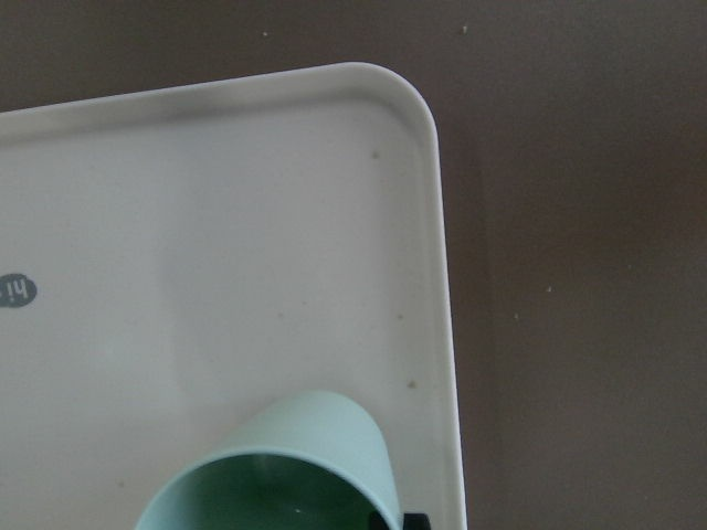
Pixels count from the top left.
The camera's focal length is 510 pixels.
what depth is the spot at (605, 112) at
A: 5 inches
B: 13 inches
C: 8 inches
C
Estimate the distance between the camera and the spot at (271, 385).
A: 16 inches
B: 9 inches
B
I'd like the distance from the camera to the spot at (504, 24).
A: 16 inches
B: 8 inches
C: 4 inches
B
If I'm looking through this camera, how far away is the spot at (224, 467)?
A: 8 inches
B: 15 inches
A
how far away is the spot at (531, 364) from the camera in this shot
A: 4 inches
B: 8 inches
B
What is the depth value of the spot at (493, 360)?
A: 4 inches
B: 8 inches
C: 6 inches
B
